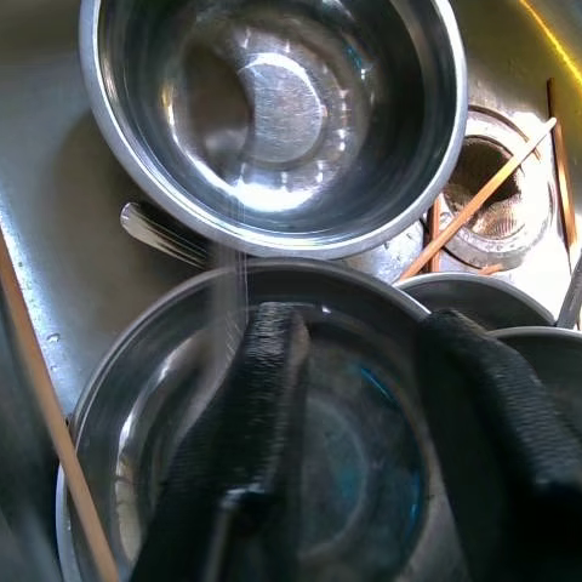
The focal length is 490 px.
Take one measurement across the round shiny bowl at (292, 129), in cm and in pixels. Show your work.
Actual size: about 15.5 cm
Endpoints: (101, 129), (463, 129)
Apparent size = 463 - 101 = 362 px
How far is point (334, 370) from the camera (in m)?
0.221
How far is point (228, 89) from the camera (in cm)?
23.8
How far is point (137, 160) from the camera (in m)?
0.184
